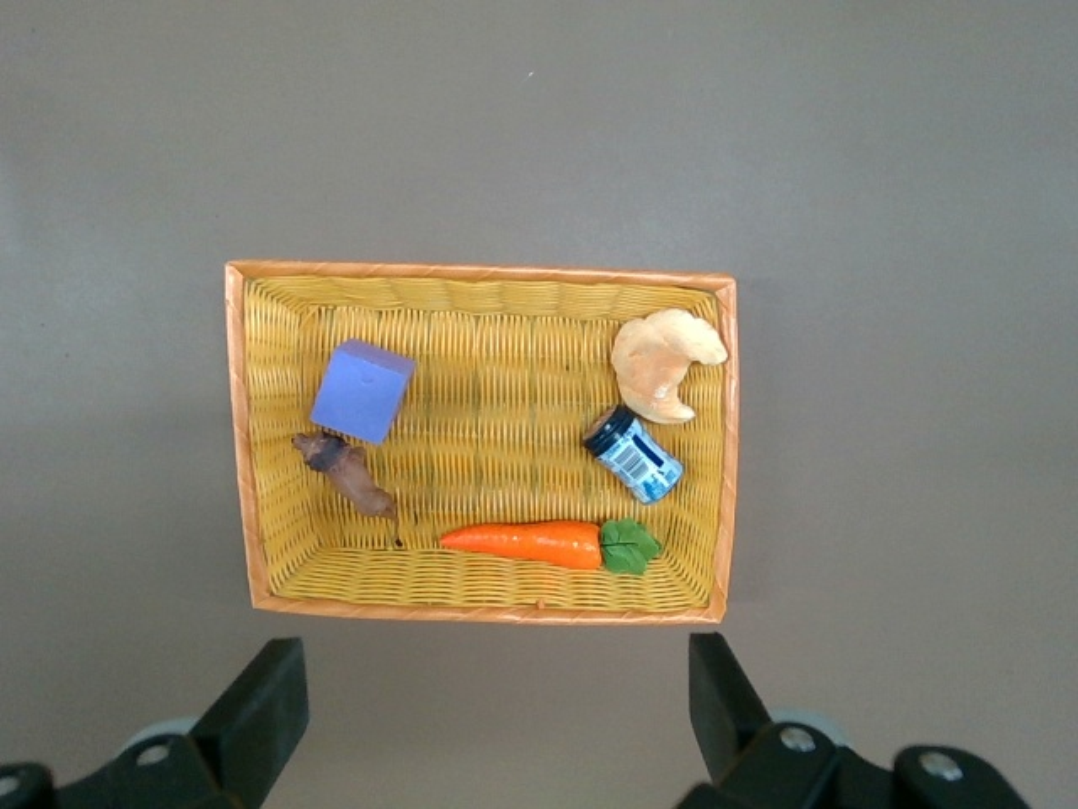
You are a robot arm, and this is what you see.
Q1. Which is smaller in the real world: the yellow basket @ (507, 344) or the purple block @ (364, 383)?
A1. The purple block.

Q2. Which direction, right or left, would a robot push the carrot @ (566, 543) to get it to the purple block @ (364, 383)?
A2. Left.

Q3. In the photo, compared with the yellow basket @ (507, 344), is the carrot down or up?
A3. Down.

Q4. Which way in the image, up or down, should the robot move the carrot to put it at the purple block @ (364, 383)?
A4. Up.

